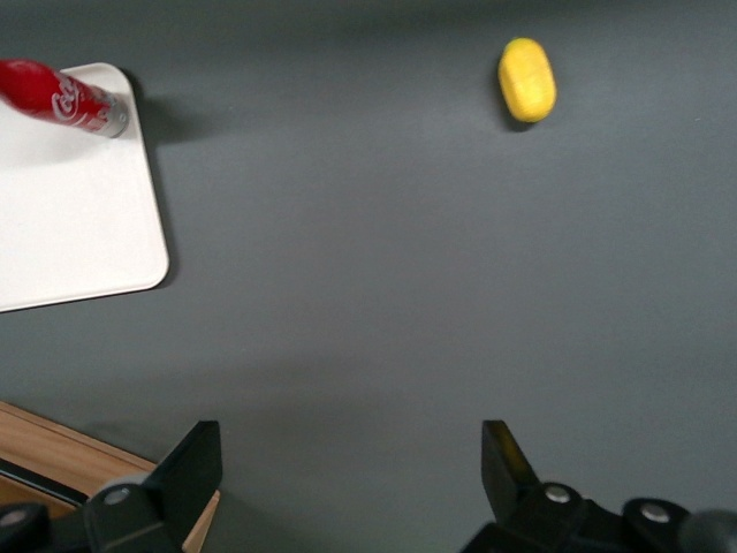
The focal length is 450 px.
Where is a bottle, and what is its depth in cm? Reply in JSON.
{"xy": [42, 92], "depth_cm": 39.7}
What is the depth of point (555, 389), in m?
0.545
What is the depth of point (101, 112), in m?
0.476
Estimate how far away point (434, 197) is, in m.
0.520
